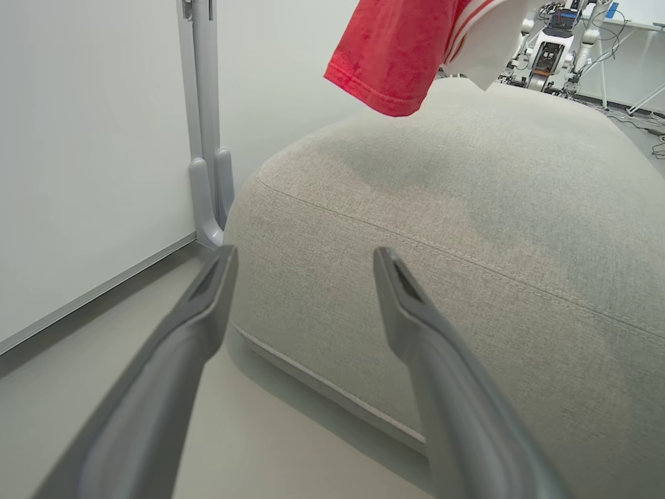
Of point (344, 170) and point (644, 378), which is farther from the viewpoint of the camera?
point (344, 170)

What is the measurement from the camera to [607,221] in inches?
13.55

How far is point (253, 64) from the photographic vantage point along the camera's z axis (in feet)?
2.174

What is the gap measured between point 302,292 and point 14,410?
45.6 centimetres

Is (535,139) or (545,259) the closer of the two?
(545,259)

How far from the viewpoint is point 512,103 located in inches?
28.62

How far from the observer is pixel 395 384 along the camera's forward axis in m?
0.365

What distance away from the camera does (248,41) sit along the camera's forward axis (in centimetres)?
62.6

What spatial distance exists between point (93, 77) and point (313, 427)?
0.577 m

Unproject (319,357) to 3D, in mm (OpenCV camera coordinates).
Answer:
(-15, 129, 406)

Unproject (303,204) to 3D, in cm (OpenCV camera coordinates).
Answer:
(-3.1, -4.8, 35.9)

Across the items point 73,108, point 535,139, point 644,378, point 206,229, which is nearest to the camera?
point 644,378

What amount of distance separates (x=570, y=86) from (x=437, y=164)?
2389 mm

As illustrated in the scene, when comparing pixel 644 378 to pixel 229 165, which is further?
pixel 229 165

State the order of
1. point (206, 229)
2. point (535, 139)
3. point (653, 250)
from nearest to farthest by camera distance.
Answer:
point (653, 250) < point (535, 139) < point (206, 229)

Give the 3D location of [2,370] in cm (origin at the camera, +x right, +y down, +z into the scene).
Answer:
(-51.2, 19.1, 45.7)

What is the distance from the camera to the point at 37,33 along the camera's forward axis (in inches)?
12.97

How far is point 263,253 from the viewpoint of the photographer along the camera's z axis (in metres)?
0.380

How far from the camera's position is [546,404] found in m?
0.299

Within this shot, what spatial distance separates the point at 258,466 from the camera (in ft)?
1.426

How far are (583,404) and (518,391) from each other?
0.047 metres

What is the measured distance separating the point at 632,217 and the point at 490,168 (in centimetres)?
14.4

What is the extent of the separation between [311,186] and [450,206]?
0.143 meters
